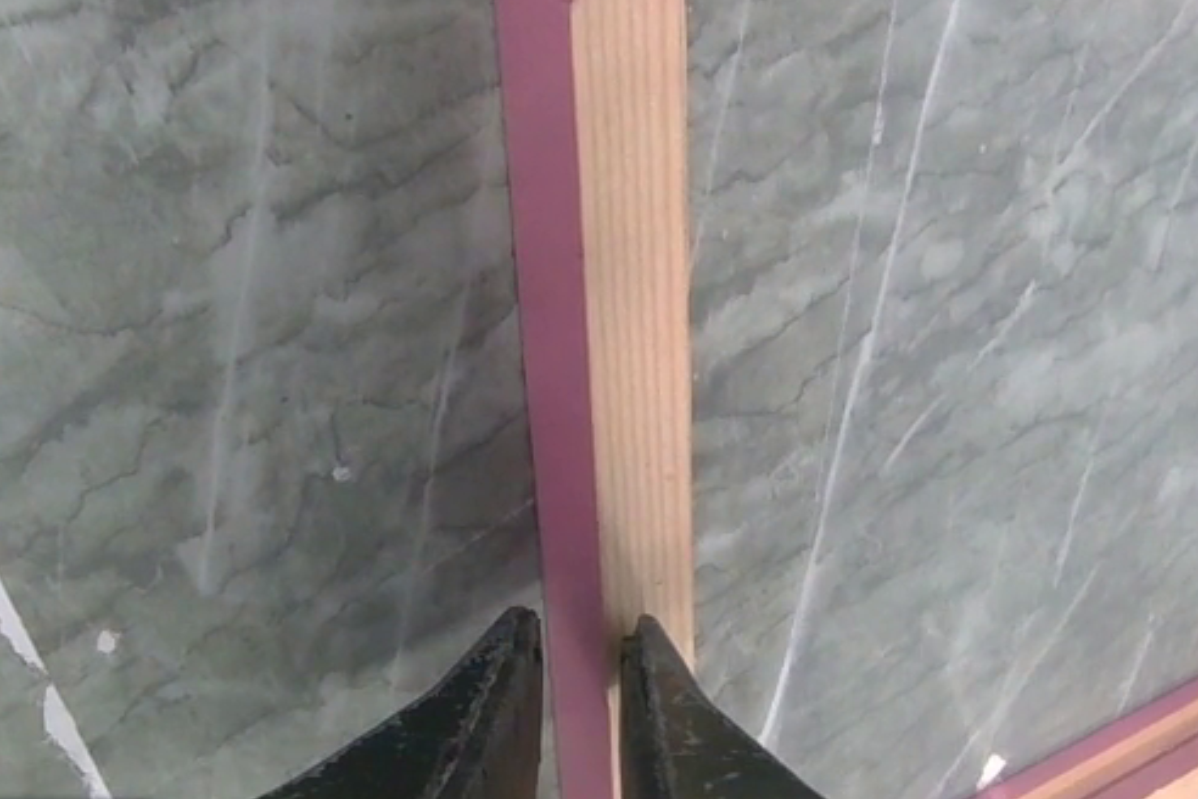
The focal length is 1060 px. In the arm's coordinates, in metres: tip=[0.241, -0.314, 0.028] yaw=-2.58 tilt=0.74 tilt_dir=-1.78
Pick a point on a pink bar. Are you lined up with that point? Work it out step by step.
Pink bar: pixel (563, 568)
Spot straight below the gripper: (523, 585)
Gap right in the picture: about 0.006 m
Gap up in the picture: about 0.002 m
Picture right, in the arm's axes = (cos(yaw), sin(yaw)) = (cos(-2.58), sin(-2.58)) = (-0.846, -0.533)
Picture up, in the arm's axes = (-sin(yaw), cos(yaw)) = (0.533, -0.846)
Move = gap right * picture right + gap up * picture up = 0.006 * (-0.846, -0.533) + 0.002 * (0.533, -0.846) = (-0.004, -0.005) m
Goal = tip + move = (0.241, -0.314) + (-0.004, -0.005) = (0.237, -0.319) m
Distance to move = sqrt((-0.004)^2 + (-0.005)^2) = 0.006 m
Lined up (within 0.02 m)? 0.006 < 0.02, so yes
